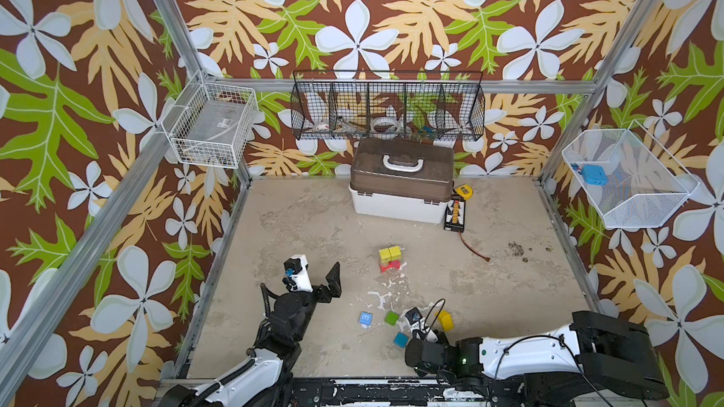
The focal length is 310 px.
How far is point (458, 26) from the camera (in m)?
0.832
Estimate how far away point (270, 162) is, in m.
1.222
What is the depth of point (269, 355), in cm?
62.0
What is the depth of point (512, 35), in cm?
85.0
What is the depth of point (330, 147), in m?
1.161
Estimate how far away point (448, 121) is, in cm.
101.8
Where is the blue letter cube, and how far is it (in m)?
(365, 317), 0.869 m
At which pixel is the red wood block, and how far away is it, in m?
(392, 264), 0.949 m
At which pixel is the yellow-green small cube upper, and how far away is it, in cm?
(395, 252), 91.9 cm
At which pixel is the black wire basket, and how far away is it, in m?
(333, 104), 0.983 m
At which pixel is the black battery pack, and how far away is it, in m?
(454, 213), 1.098 m
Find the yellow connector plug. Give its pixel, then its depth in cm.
(464, 190), 116.0 cm
